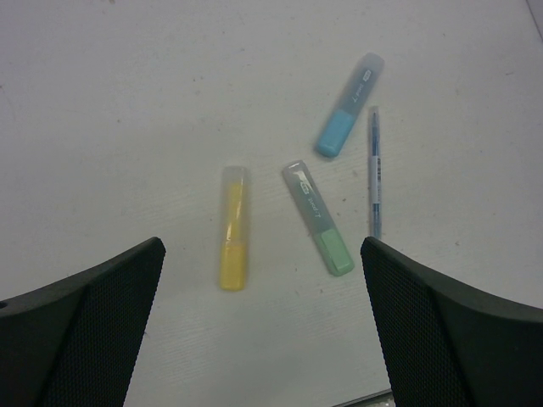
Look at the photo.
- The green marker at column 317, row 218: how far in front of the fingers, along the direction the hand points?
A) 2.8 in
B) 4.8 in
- B
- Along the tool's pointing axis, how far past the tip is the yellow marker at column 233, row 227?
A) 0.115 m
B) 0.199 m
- A
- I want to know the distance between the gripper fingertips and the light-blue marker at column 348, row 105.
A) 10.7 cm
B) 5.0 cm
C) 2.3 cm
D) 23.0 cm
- D
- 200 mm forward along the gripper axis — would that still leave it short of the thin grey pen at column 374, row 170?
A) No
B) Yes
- A
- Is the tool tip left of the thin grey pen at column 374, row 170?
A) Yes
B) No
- A
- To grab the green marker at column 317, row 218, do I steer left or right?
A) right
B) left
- A
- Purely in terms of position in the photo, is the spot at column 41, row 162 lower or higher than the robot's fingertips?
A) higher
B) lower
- A
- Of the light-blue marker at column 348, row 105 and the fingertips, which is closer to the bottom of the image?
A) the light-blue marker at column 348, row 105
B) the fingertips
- B
